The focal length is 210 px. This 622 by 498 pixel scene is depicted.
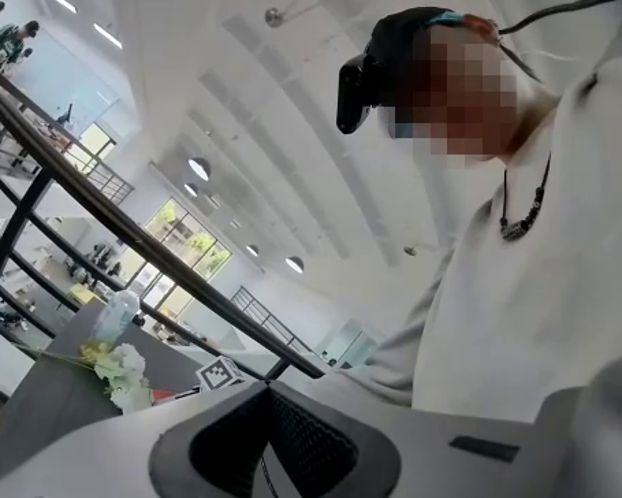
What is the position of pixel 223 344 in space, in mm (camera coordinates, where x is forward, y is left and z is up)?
(7006, 3356, -3714)

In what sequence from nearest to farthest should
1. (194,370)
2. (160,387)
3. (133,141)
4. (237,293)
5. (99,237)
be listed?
(160,387)
(194,370)
(133,141)
(99,237)
(237,293)

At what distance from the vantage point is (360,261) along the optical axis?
5875mm

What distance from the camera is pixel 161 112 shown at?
139.86 inches

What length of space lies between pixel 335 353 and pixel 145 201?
26.915 ft

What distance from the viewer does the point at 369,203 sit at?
4.058 meters

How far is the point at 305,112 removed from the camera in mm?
3086

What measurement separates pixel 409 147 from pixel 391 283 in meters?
3.421

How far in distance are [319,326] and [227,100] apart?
5.806m

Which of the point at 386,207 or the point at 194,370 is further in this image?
the point at 386,207

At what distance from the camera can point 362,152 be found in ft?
10.639

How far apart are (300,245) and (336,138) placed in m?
4.132

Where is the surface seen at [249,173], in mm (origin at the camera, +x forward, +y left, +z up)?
(5309, 1586, 2083)

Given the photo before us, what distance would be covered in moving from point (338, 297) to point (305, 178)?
3204 millimetres

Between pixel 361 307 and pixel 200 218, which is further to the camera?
pixel 200 218

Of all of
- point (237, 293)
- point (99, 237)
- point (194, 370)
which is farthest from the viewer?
point (237, 293)

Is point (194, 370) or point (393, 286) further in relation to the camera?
point (393, 286)

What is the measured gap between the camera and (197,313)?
22.880ft

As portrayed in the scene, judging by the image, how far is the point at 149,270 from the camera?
6.375m

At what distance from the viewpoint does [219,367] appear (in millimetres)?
338

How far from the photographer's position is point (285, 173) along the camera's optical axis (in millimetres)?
4546

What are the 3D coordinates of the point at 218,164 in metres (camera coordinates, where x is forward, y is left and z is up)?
(5.612, 2.652, 2.588)

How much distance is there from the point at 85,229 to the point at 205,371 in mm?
8376
